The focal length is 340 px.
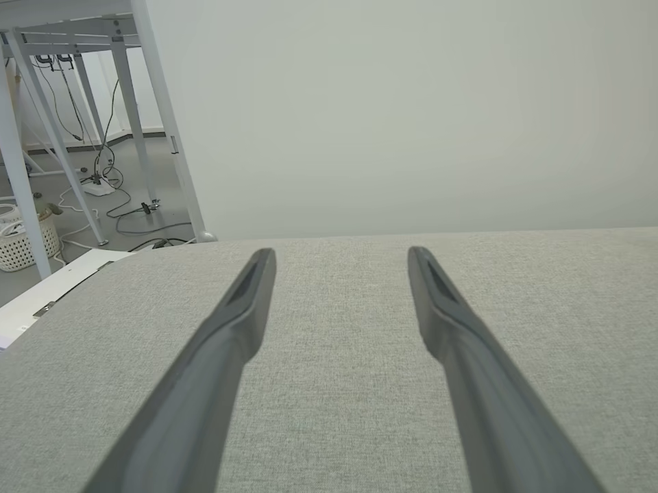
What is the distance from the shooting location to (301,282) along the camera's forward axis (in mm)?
354

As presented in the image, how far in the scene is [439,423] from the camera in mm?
216

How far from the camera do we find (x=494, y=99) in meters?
0.54

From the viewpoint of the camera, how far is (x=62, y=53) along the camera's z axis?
6.057 ft

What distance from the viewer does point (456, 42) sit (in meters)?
0.50

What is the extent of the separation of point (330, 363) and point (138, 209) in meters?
1.56

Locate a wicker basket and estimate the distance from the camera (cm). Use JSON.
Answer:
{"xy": [16, 244], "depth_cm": 110.8}

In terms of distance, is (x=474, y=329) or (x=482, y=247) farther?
(x=482, y=247)

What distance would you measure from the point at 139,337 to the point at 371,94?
0.49 m

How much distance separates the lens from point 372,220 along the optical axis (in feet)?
2.25

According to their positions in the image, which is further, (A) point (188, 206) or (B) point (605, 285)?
(A) point (188, 206)

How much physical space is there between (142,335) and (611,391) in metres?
0.38

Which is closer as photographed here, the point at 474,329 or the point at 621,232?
the point at 474,329

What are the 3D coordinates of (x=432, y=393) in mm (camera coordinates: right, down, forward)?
(72, 102, 233)

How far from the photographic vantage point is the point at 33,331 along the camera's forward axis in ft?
1.14

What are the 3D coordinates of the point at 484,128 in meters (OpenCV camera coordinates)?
(0.267, -0.204, 0.565)

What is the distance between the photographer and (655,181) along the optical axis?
0.58m

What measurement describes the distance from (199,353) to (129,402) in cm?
23.7
